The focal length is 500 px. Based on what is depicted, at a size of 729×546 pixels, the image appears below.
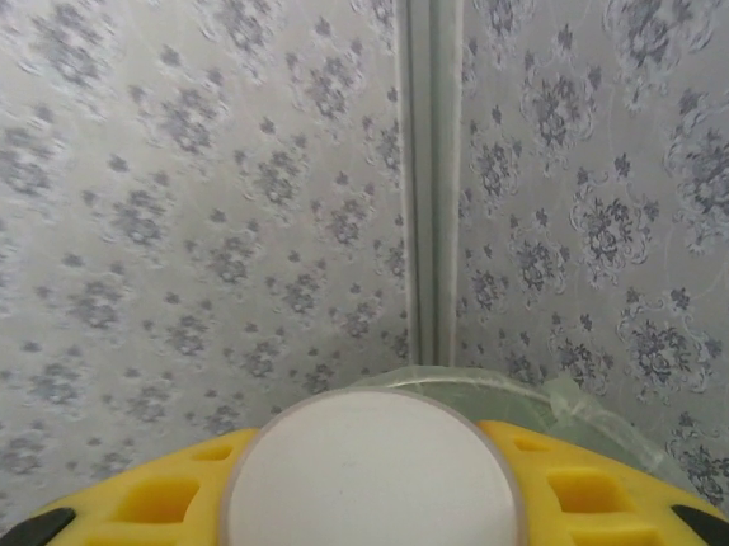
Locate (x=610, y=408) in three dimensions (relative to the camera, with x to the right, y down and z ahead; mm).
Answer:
(192, 106, 387)

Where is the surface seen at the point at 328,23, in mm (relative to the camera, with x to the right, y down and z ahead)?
(-28, -193, 378)

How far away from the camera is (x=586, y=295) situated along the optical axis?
368 mm

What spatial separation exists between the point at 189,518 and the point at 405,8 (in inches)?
16.22

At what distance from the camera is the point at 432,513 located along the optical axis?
0.208 ft

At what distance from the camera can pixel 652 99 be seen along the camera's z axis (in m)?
0.268

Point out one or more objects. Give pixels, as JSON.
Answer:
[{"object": "clear bottle", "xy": [372, 461]}]

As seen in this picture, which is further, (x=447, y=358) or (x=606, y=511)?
(x=447, y=358)

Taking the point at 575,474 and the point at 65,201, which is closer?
the point at 575,474

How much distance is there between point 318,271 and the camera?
499 mm

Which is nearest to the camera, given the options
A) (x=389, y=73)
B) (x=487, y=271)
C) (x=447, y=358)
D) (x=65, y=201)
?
(x=65, y=201)

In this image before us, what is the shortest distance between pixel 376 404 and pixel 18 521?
58.3 centimetres

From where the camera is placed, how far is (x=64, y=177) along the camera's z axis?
35.1cm

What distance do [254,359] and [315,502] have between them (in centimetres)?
47.1

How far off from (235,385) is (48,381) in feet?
0.562

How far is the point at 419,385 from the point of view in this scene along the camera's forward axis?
1.088 feet

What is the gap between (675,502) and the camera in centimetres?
6.2

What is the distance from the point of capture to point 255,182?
419mm
